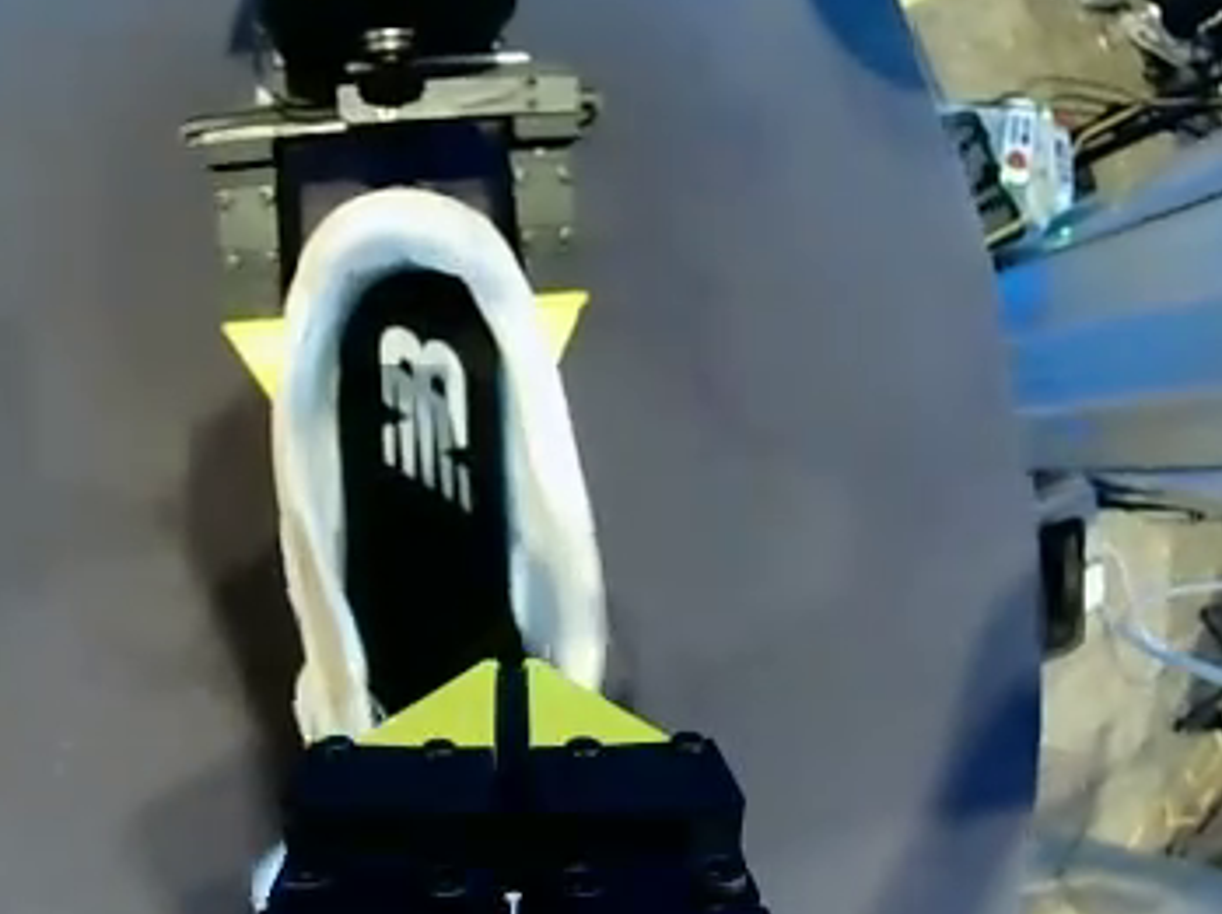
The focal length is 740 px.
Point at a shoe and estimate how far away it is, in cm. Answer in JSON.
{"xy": [439, 548], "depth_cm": 24.4}
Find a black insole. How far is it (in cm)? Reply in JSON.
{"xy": [418, 397], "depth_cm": 24.5}
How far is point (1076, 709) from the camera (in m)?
1.20
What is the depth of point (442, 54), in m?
0.21
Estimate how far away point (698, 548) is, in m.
0.30
